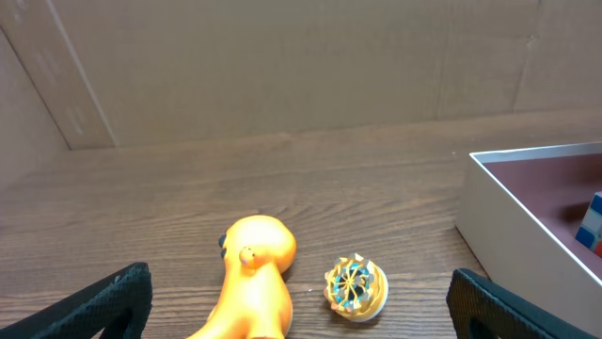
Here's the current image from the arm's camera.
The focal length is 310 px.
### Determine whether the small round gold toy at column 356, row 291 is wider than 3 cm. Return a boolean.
True

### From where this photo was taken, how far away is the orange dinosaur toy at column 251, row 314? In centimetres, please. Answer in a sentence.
The camera sees the orange dinosaur toy at column 251, row 314 at a depth of 20.3 cm.

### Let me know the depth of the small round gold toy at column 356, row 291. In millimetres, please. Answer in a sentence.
Relative to the camera, the small round gold toy at column 356, row 291 sits at a depth of 246 mm.

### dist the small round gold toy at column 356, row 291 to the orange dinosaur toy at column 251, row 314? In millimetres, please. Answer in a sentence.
Measured point to point, the small round gold toy at column 356, row 291 and the orange dinosaur toy at column 251, row 314 are 89 mm apart.

